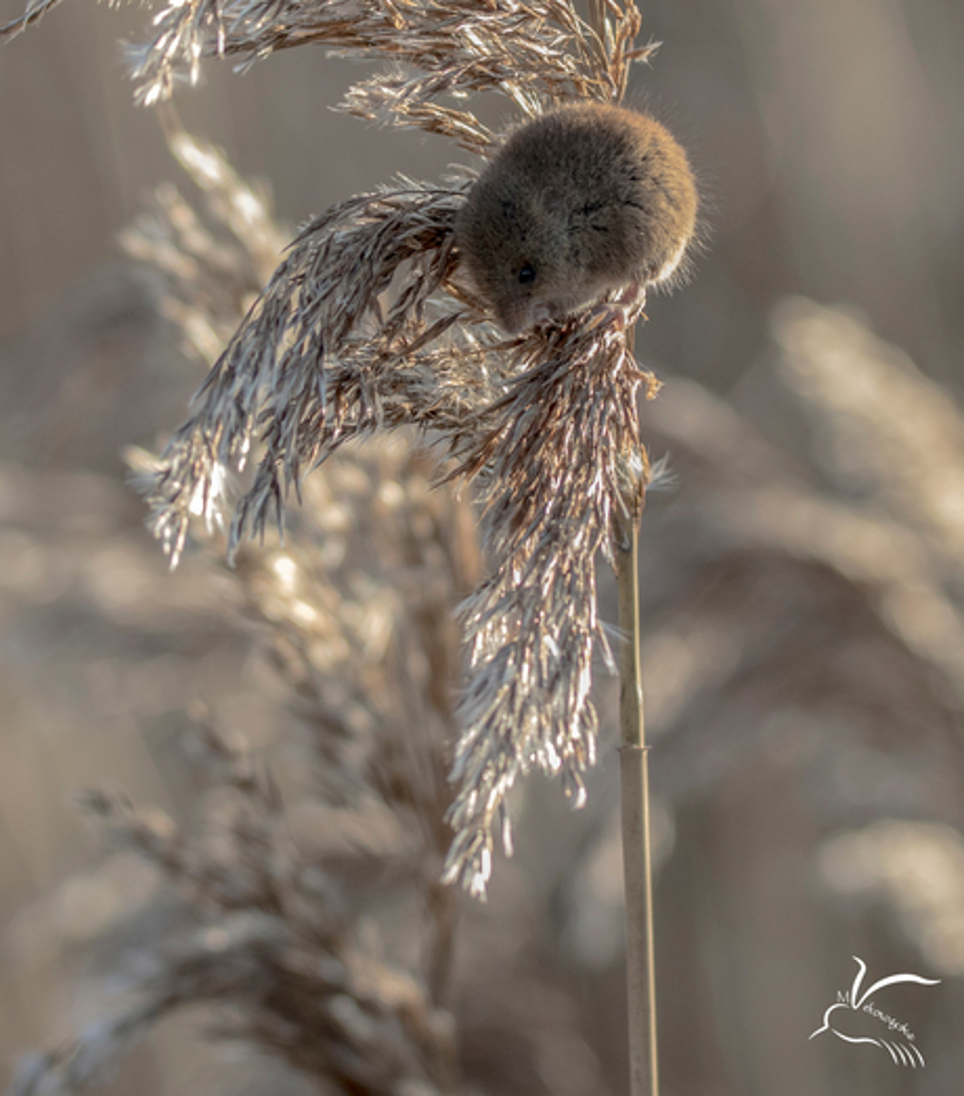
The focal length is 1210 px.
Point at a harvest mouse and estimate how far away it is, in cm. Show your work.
Position in the image: (577, 212)
Edges: (470, 277), (682, 149)
Size in pixels = √((682 − 470)² + (277 − 149)²) = 248 px
Actual size ≈ 4.2 cm
Distance from the camera = focal length × actual size ÷ size in pixels = 1210 × 4.2 ÷ 248 = 20.5 cm
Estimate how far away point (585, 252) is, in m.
0.21
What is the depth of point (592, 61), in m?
0.23
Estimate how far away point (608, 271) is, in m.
0.21
